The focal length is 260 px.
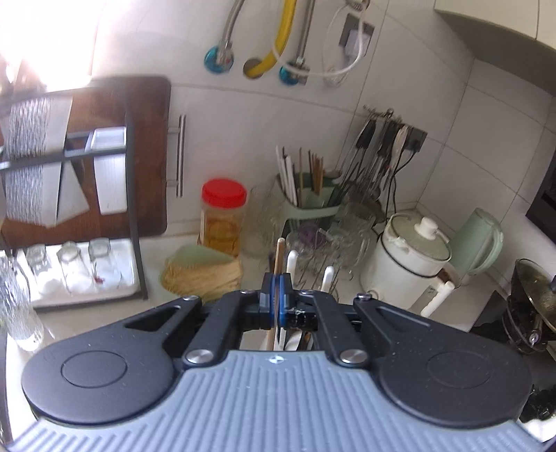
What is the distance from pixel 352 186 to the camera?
732mm

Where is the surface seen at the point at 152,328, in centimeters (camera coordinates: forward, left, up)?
(7.6, 4.2, -3.7)

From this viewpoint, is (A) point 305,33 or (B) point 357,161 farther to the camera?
(B) point 357,161

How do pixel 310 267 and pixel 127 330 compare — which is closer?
pixel 127 330

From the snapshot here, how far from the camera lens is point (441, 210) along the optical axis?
3.354ft

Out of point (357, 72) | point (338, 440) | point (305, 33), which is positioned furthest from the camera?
point (357, 72)

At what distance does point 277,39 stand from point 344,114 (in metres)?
0.305

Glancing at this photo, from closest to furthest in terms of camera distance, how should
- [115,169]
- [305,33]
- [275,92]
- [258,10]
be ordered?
[115,169], [258,10], [305,33], [275,92]

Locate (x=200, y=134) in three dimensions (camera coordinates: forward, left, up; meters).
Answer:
(0.483, 0.151, 0.170)

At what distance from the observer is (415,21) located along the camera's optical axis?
0.514 metres

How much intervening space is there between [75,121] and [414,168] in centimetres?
108.4

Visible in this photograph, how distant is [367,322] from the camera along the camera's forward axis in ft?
0.264

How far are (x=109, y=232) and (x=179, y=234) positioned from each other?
0.667 ft

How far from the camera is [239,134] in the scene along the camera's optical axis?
0.524 metres

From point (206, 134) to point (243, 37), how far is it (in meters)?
0.207

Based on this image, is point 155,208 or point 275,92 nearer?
point 155,208

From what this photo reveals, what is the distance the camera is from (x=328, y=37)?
465mm

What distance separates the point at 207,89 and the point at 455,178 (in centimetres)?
104.8

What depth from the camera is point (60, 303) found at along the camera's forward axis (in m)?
0.334

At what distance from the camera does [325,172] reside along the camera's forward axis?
0.680 meters

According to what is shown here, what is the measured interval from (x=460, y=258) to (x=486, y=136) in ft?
1.787

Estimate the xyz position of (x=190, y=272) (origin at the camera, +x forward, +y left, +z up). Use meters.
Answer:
(0.445, 0.156, -0.094)

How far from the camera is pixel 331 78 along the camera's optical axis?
520 millimetres
